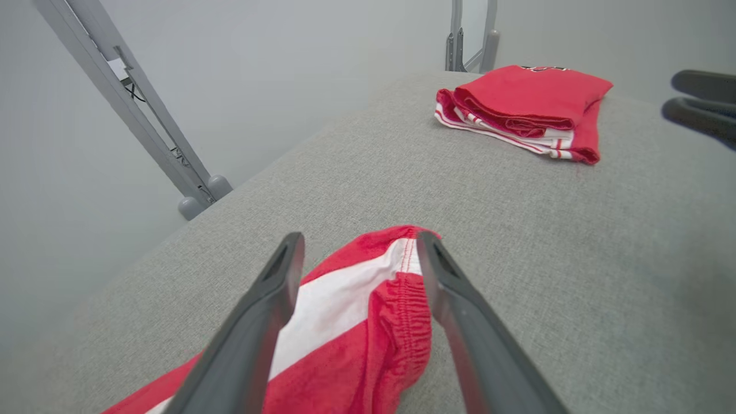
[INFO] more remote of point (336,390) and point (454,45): point (454,45)
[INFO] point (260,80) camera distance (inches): 23.0
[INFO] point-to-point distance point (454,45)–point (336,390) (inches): 48.4
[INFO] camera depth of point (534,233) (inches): 8.8
